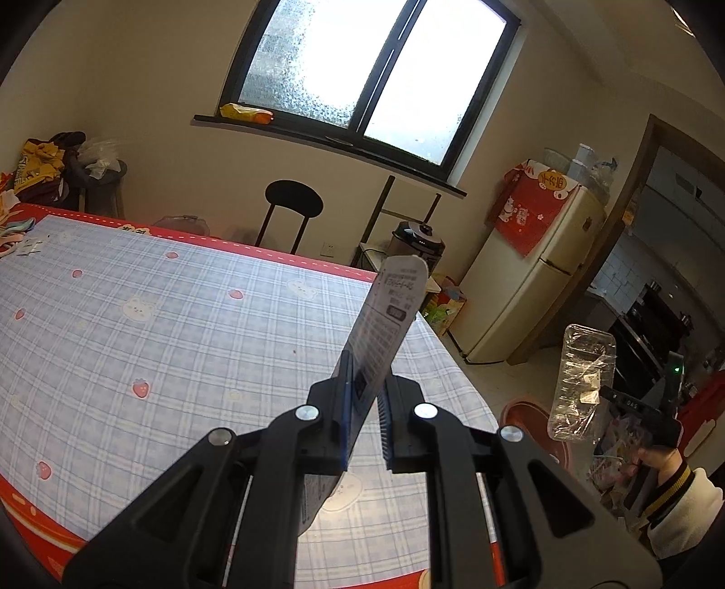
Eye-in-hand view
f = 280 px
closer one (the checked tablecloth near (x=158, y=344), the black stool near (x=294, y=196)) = The checked tablecloth
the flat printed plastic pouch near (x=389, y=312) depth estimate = 10.2 cm
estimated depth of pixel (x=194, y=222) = 116.3 cm
